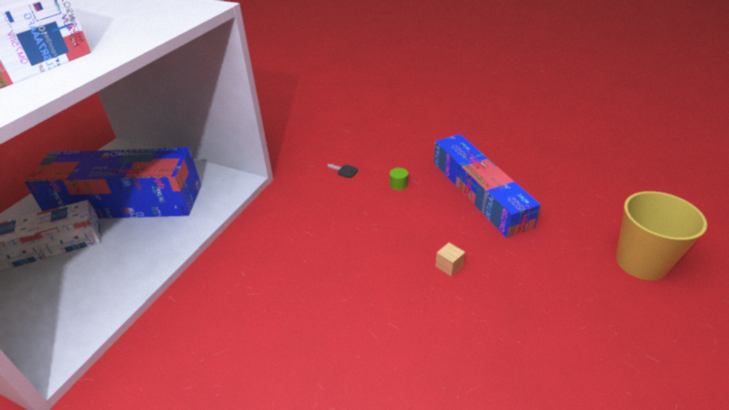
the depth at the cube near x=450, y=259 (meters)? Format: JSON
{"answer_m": 0.566}
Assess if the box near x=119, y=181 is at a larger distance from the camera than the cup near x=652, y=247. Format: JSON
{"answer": true}
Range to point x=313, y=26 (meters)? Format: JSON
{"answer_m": 1.241}
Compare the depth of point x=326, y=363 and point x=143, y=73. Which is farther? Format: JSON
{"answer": "point x=143, y=73"}
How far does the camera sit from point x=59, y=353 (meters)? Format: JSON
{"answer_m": 0.500}
